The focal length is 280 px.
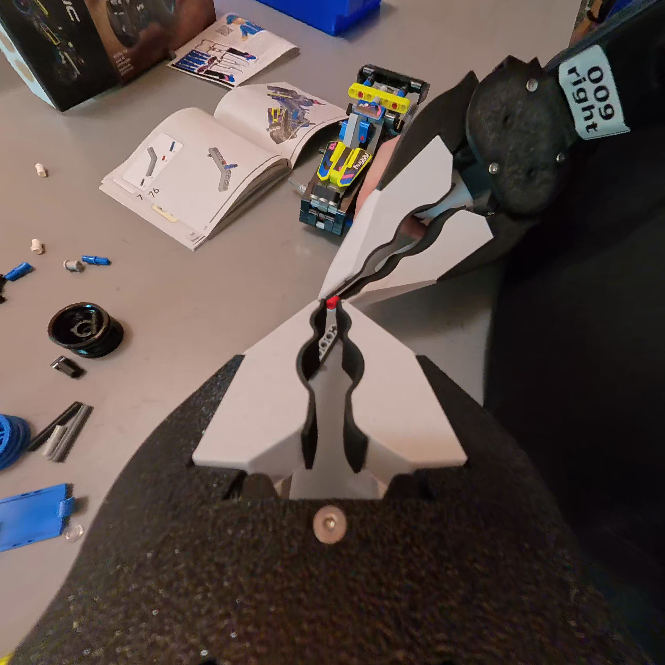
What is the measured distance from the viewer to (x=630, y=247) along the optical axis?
157 mm

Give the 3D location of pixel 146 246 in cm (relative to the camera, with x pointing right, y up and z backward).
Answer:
(-14.9, 6.9, -22.3)

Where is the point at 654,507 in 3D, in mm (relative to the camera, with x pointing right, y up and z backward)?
(128, -70, -111)

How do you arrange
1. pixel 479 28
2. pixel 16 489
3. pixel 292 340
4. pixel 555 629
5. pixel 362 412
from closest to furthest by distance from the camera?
pixel 555 629 → pixel 362 412 → pixel 292 340 → pixel 16 489 → pixel 479 28

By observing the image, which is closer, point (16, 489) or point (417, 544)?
point (417, 544)

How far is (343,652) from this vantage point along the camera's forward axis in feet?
0.122

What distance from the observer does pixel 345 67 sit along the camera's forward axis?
38.8 cm

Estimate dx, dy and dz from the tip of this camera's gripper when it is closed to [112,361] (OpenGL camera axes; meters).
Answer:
(-0.144, -0.034, -0.031)

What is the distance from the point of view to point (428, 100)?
1.268ft

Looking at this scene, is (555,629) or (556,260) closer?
(555,629)

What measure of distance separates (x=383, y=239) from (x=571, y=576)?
0.136 m

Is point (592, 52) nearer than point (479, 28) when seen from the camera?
Yes

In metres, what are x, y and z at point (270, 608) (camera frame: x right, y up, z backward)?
(-0.009, -0.040, -0.041)

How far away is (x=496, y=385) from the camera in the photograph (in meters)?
0.209

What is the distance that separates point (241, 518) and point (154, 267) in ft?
0.729

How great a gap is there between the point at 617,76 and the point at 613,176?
0.300ft

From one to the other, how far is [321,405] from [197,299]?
122mm

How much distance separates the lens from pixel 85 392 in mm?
174

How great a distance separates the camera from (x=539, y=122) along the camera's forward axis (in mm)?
145

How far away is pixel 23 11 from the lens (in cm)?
21.4

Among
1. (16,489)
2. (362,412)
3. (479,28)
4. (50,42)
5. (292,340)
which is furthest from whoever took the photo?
(479,28)

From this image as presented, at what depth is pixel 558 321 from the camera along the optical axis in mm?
185

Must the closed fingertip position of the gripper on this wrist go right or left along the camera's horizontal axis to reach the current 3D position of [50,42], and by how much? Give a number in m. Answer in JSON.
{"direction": "left", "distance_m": 0.237}

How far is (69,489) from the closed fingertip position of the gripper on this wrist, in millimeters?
176

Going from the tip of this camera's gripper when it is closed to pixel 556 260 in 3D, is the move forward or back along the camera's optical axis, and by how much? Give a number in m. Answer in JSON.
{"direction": "forward", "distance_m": 0.050}

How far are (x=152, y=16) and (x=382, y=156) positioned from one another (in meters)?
0.331

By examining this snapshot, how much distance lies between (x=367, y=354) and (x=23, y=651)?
0.292 feet
